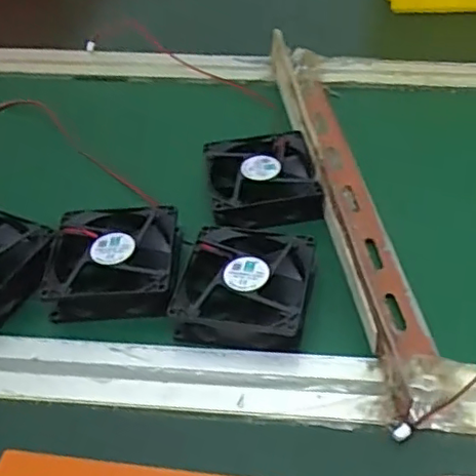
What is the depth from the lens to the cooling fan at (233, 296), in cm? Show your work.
Edge pixels: (175, 288), (312, 288)
Physical size across the line of sight ≈ 8.9 cm
Size in pixels = 312 − 175 = 137 px
Focal length ≈ 640 px
Distance from the camera = focal length × physical size ÷ size in pixels = 640 × 8.9 ÷ 137 = 41.6 cm
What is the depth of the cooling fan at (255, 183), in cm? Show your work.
Edge pixels: (207, 187), (315, 173)
Physical size across the line of sight ≈ 8.3 cm
Size in pixels = √((315 − 207)² + (187 − 173)²) = 109 px
Distance from the camera = focal length × physical size ÷ size in pixels = 640 × 8.3 ÷ 109 = 48.7 cm
